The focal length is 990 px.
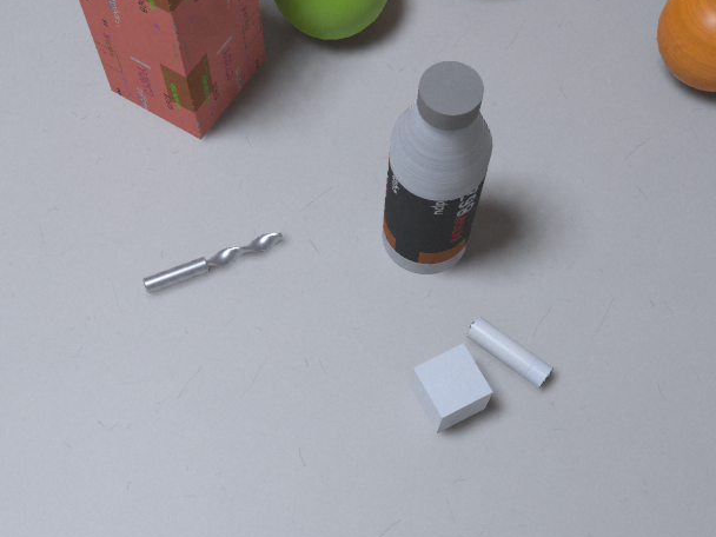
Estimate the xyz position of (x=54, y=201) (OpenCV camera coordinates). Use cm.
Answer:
(-18.5, -4.1, 60.2)

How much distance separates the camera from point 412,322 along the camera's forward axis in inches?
22.58

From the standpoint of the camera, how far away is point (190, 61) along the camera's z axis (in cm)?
55.5

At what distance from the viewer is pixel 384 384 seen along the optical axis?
0.558 metres

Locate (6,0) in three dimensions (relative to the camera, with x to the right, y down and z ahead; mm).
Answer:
(-236, -180, 664)

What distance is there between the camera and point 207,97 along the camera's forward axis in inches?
23.56

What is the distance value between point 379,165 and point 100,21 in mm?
185

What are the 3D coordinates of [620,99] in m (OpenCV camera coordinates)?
(0.169, -0.109, 0.640)

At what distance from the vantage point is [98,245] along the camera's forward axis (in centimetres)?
59.0

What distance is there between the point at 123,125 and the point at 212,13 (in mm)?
113

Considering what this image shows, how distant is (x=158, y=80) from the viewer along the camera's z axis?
584 millimetres

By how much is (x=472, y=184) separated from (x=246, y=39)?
193 millimetres

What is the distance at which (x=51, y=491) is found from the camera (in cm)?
53.0

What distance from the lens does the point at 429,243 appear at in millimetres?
547

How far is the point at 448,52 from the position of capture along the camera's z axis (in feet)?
2.141

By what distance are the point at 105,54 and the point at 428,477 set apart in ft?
1.027

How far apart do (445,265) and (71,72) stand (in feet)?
0.903

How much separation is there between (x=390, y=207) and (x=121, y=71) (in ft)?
0.632
